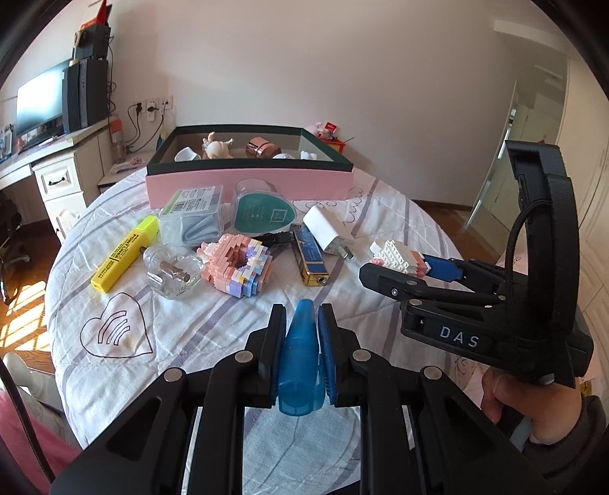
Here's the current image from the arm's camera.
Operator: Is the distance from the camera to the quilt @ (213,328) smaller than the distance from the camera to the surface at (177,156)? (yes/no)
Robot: Yes.
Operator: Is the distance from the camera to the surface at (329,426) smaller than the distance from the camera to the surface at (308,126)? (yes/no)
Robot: Yes.
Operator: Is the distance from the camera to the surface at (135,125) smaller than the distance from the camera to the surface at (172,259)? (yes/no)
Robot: No.
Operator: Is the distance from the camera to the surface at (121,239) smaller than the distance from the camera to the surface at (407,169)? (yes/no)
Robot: Yes.
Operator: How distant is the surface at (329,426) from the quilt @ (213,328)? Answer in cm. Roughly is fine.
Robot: Approx. 10 centimetres.
